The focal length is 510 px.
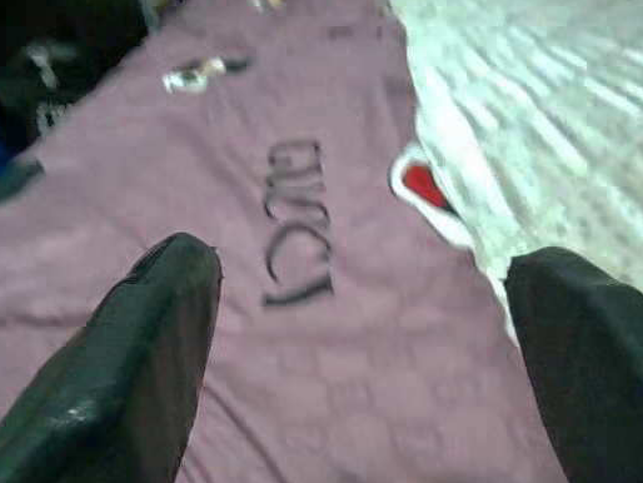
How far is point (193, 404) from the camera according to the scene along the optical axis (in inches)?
3.40

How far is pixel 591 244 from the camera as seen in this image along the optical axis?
311 millimetres

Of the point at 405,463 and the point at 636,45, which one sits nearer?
the point at 405,463

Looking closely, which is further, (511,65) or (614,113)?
(511,65)

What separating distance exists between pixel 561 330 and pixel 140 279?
66 mm

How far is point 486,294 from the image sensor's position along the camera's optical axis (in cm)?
25.7

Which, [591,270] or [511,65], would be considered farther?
[511,65]

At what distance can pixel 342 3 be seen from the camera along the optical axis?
90.7 centimetres

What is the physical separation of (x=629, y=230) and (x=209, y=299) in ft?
1.002

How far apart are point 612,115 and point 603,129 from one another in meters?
0.030

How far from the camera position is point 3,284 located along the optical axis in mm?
311

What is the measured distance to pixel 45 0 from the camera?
967 mm

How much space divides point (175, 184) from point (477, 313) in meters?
0.252

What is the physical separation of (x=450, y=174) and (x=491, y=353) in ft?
0.676

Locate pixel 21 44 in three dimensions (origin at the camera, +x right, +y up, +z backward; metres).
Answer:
(-0.591, 0.388, -1.014)

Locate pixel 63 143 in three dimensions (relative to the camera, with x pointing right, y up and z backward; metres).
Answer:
(-0.271, 0.103, -0.537)

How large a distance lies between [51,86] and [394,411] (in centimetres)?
111.2

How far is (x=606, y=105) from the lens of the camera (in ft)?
1.552

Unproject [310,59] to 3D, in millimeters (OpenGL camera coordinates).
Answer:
(-14, 228, -641)

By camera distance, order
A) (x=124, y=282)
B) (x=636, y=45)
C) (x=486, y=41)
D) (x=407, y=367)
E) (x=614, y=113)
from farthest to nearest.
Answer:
(x=486, y=41), (x=636, y=45), (x=614, y=113), (x=407, y=367), (x=124, y=282)

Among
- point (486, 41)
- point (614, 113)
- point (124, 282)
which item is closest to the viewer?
point (124, 282)

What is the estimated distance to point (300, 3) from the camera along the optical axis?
960 millimetres

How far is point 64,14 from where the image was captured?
985 mm
